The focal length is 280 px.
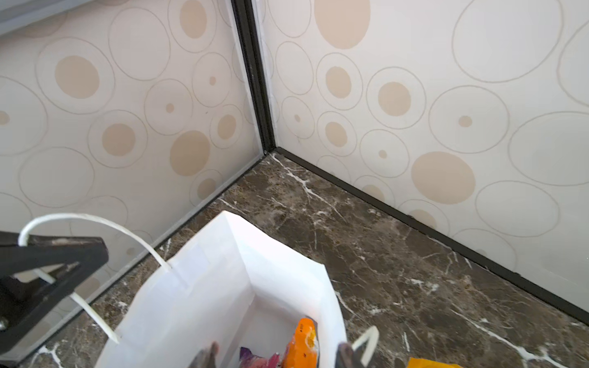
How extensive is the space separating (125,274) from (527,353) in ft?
2.426

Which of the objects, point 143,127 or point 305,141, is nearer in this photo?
point 143,127

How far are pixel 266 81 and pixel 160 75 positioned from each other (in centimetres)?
25.2

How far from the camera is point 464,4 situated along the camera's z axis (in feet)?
1.184

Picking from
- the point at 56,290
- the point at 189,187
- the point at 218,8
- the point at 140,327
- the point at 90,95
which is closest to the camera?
the point at 56,290

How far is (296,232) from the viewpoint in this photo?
0.578 m

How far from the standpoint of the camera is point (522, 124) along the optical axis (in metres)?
0.391

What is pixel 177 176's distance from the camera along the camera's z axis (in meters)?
0.622

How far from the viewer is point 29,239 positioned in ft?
0.523

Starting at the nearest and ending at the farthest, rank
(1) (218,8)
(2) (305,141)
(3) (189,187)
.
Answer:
(1) (218,8), (3) (189,187), (2) (305,141)

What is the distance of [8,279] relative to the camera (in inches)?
6.51

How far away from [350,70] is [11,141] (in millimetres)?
545

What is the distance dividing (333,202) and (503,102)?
329 mm

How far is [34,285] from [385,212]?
558 millimetres

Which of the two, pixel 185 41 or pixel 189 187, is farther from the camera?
pixel 189 187

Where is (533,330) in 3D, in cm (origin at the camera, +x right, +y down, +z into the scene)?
(35.9, 20.9, 43.0)

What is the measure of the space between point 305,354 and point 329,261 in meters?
0.223

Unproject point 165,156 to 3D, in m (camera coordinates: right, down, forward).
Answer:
(-0.280, -0.054, 0.580)

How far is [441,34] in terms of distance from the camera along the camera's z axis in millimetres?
394

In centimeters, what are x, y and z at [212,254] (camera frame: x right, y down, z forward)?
(-8.3, 6.7, 26.8)

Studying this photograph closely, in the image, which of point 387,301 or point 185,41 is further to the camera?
point 185,41

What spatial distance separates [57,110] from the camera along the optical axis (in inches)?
16.04

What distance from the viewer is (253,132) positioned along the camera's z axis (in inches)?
30.07
